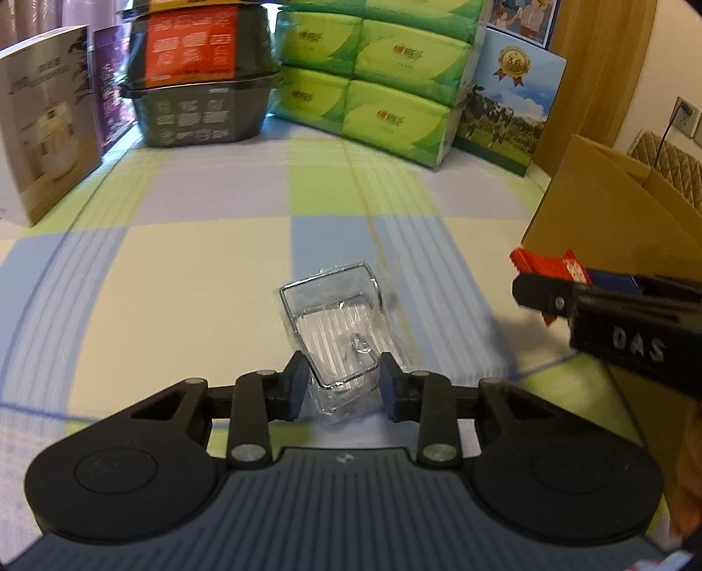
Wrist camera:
pixel (x=370, y=52) z-depth - 318 millimeters
pixel (x=556, y=266)/pixel (x=336, y=207) closer to camera - Pixel (x=556, y=266)
distance camera to pixel (x=188, y=200) - 273 millimeters
